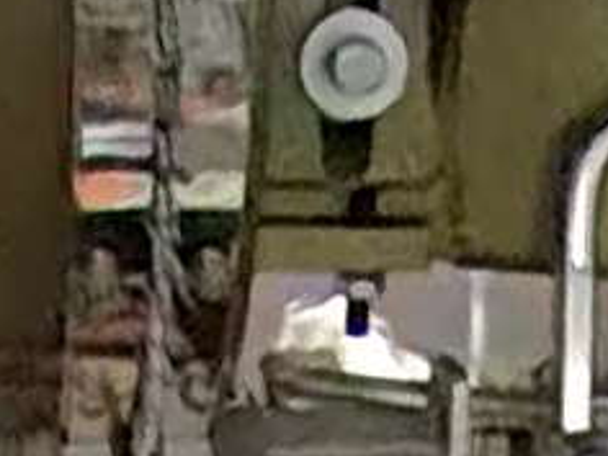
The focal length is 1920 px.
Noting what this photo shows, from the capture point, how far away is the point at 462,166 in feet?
1.806

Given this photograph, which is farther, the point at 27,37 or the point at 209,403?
the point at 209,403

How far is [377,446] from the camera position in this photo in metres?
0.535

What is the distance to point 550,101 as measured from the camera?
542 millimetres

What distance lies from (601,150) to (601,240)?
3.3cm

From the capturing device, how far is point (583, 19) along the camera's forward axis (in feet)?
1.710

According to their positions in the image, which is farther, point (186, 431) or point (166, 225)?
point (186, 431)

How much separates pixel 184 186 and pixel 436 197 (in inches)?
5.13

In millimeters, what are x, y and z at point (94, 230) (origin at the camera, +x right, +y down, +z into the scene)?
(-51, 1, 470)

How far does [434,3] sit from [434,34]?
11mm

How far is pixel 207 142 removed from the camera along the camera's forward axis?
1.440 ft

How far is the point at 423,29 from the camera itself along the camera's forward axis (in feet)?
1.709

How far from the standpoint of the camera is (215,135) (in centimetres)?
43.7

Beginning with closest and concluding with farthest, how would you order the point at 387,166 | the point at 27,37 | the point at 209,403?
the point at 27,37, the point at 209,403, the point at 387,166

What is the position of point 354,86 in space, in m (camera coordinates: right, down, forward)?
(0.014, -0.039, 0.525)

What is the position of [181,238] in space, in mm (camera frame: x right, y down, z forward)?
(-29, 2, 451)

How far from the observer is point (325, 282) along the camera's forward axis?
56.0cm

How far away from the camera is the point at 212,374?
0.486 meters

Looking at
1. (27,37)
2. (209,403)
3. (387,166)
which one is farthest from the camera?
(387,166)

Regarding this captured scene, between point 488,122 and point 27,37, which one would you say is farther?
point 488,122

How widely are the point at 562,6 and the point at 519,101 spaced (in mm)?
36

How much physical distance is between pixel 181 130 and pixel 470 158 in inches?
5.41
